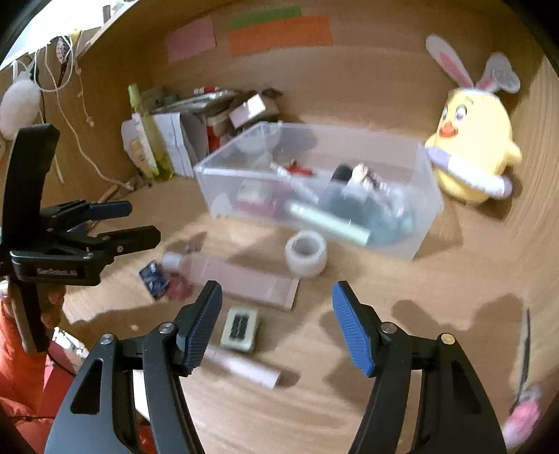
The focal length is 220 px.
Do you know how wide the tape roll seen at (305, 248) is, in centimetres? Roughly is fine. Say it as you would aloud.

four centimetres

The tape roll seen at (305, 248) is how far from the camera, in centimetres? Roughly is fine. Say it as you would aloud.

twenty-one centimetres

